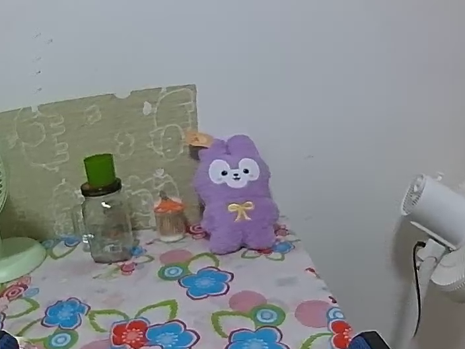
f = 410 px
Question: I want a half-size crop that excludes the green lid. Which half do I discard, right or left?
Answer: left

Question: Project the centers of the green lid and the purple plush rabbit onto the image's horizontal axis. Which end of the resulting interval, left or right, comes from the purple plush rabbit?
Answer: right

